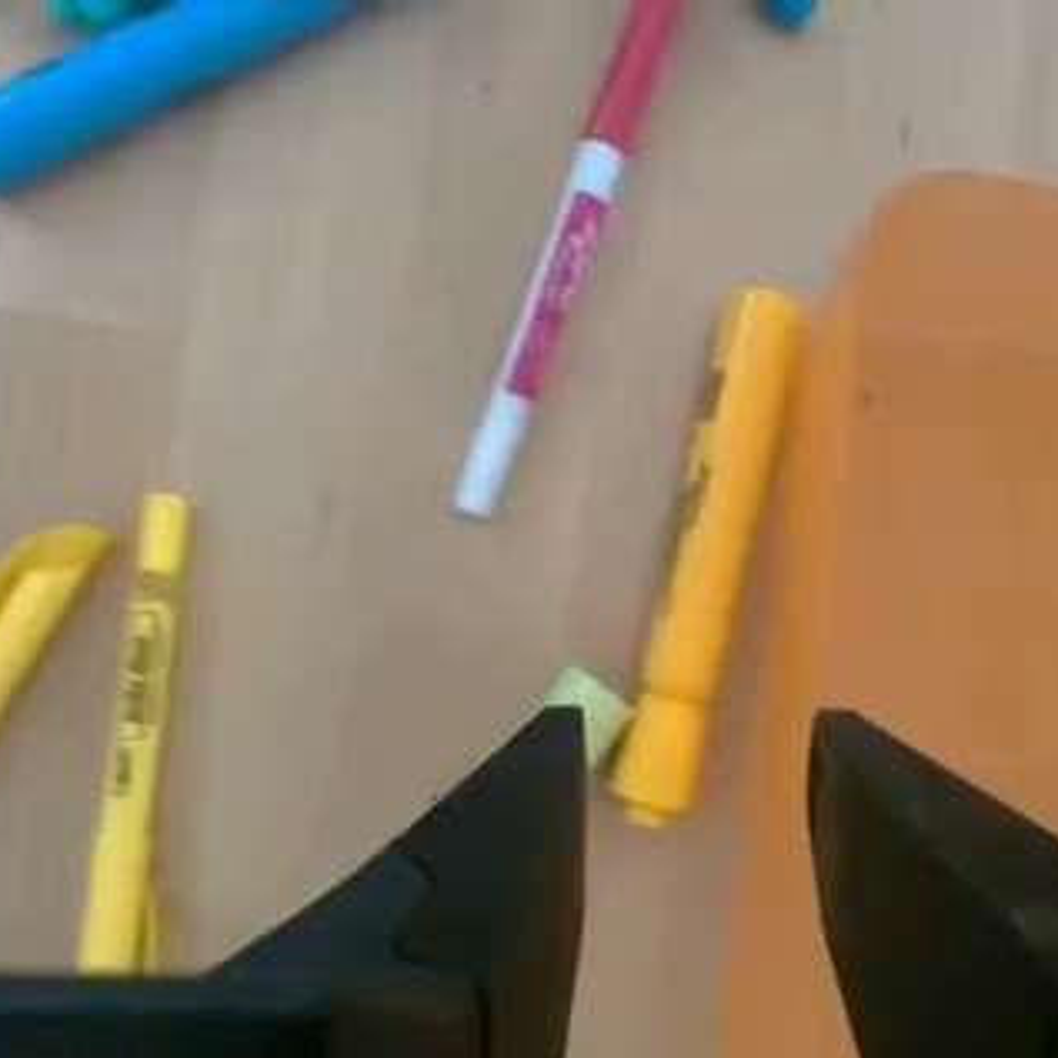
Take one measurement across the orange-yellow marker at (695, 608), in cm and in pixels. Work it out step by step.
Real span ≈ 12.4 cm
Edge pixels: (644, 826), (772, 287)
Span in the image = √((772 - 644)² + (826 - 287)²) = 554 px
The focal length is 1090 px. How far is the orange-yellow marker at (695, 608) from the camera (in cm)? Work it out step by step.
Distance from the camera = focal length × real span / span in the image = 1090 × 12.4 / 554 = 24.4 cm
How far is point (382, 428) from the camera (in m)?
0.250
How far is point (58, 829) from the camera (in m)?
0.240
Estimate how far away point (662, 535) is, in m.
0.255
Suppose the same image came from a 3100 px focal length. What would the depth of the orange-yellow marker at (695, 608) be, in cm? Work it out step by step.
Distance from the camera = focal length × real span / span in the image = 3100 × 12.4 / 554 = 69.4 cm
